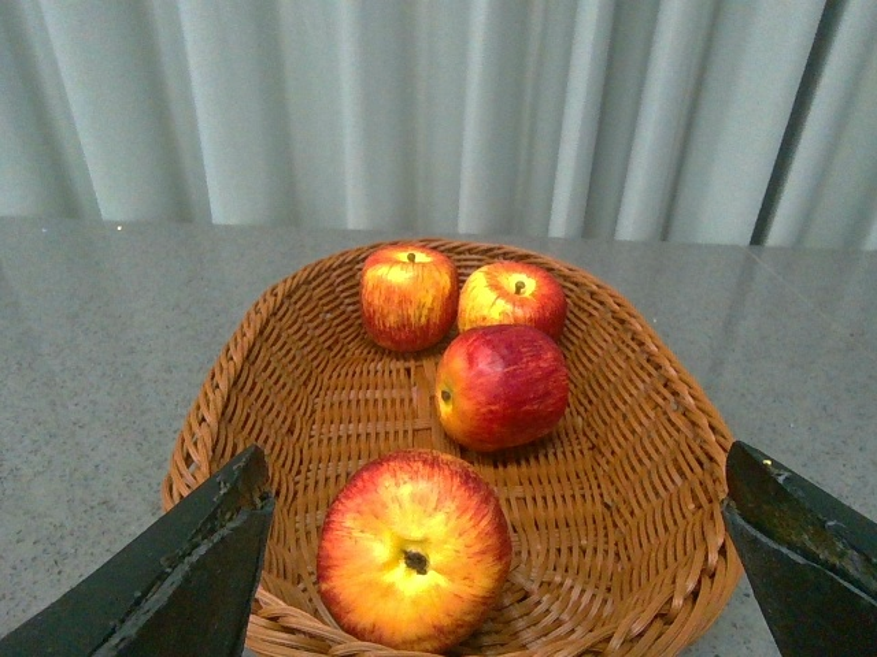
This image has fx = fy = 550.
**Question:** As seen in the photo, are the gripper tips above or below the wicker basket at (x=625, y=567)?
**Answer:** above

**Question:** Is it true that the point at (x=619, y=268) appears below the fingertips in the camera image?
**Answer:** no

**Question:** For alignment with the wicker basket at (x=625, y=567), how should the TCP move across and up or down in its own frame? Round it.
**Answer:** right 7 cm, down 14 cm

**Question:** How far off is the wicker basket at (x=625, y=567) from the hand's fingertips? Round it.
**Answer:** 17 cm

